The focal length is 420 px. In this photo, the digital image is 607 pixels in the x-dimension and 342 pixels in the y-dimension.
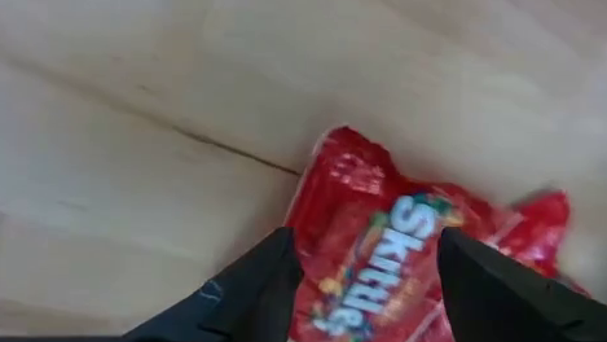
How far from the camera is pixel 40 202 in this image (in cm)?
12.1

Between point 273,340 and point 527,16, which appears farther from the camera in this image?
point 527,16

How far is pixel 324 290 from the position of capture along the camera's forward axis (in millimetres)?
128

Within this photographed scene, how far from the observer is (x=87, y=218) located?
0.409ft

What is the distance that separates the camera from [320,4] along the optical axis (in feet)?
0.336

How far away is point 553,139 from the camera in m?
0.124

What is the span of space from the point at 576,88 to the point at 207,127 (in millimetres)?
106

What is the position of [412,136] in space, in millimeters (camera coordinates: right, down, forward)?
(32, -10, 120)

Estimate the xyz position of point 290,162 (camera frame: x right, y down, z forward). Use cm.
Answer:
(-0.3, -0.2, 12.1)

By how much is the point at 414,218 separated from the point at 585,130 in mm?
61

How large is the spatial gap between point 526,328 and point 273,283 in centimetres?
4.4

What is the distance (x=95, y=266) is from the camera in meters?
0.132

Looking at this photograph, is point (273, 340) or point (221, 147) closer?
point (273, 340)

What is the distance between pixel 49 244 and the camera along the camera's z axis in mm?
128

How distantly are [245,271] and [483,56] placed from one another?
8.4cm

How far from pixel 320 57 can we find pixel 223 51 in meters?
0.024

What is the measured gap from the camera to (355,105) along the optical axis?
0.375ft

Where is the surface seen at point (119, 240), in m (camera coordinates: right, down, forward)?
(-0.054, 0.021, 0.129)

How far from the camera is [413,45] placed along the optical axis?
0.108 m

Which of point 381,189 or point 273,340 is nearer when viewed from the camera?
point 273,340

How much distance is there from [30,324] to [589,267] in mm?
196
